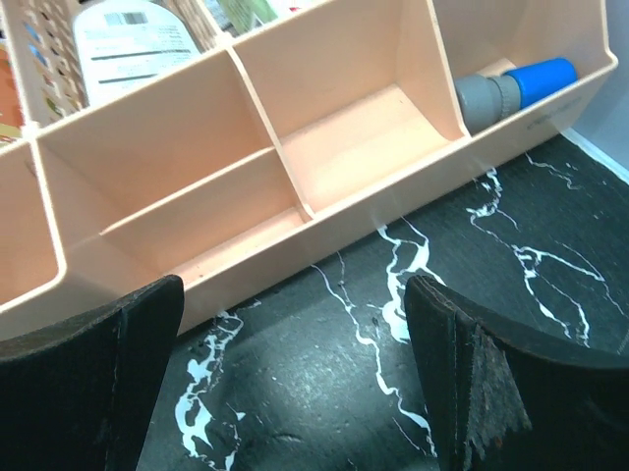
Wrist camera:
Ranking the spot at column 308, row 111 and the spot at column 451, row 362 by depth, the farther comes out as the spot at column 308, row 111.
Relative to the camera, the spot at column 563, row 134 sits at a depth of 21 centimetres.
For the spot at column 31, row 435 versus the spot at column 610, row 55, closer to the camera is the spot at column 31, row 435.
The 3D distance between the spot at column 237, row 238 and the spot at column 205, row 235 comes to 2 centimetres.
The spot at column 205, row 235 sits 19 centimetres from the camera.
